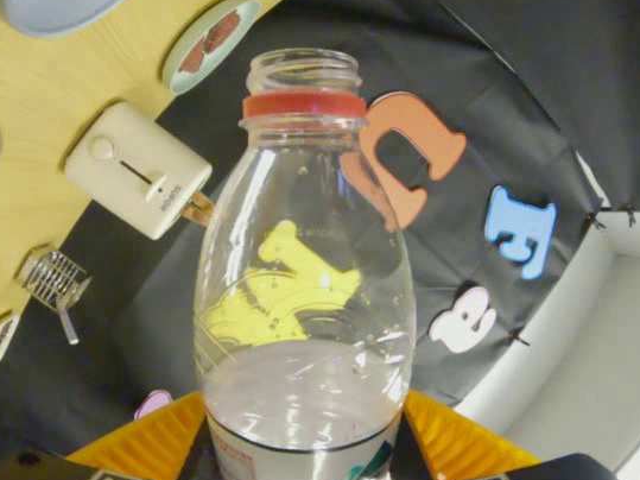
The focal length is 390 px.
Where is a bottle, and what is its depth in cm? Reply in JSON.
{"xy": [302, 289], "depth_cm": 9.0}
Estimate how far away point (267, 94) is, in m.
0.092
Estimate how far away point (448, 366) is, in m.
1.201
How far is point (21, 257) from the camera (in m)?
0.498
